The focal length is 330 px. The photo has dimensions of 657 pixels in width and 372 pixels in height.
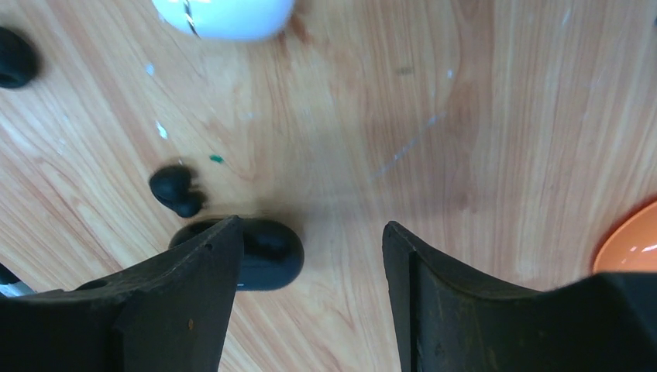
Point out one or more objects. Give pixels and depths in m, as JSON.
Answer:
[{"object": "orange block", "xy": [631, 240], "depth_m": 0.158}, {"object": "glossy black case", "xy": [271, 252], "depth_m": 0.153}]

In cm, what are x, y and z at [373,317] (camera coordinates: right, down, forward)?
(3.1, 8.6, 21.4)

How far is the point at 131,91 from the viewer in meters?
0.13

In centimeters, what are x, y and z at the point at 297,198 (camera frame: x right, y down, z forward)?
(-1.3, 0.7, 16.0)

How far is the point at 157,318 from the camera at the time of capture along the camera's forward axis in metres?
0.07

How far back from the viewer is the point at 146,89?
13.1cm

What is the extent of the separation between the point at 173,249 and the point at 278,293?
0.11 metres

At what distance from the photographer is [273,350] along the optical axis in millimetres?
240

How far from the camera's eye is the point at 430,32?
0.384 ft

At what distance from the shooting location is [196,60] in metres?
0.12

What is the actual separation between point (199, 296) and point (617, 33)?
165 millimetres

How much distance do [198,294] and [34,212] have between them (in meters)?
0.14

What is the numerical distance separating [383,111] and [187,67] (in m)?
0.08

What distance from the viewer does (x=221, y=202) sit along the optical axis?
16.3cm

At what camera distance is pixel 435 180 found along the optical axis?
0.15m

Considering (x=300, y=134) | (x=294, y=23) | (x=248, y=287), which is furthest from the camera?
(x=248, y=287)

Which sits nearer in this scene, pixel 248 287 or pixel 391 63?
pixel 391 63

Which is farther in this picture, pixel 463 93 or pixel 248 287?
pixel 248 287
